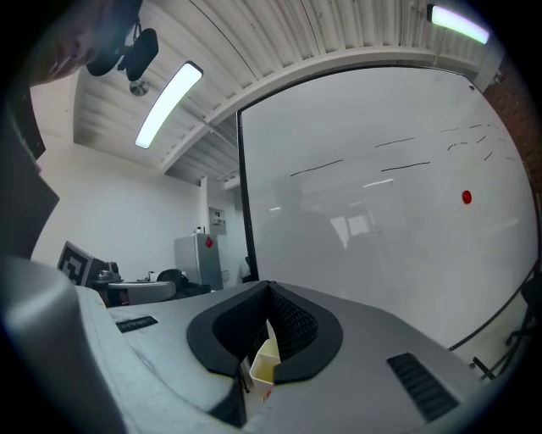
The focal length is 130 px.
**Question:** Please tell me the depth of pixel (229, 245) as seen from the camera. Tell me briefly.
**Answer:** 3.30 metres or so.

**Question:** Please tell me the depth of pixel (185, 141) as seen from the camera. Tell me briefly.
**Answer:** 1.77 metres or so.

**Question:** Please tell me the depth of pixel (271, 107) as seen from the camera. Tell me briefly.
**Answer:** 0.41 metres or so.

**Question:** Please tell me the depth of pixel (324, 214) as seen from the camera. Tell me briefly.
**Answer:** 0.28 metres or so.

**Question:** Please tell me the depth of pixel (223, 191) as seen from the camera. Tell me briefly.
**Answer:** 3.63 metres or so.

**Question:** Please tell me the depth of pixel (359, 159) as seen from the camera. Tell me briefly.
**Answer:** 0.26 metres or so.

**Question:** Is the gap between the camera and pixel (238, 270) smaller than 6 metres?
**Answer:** yes

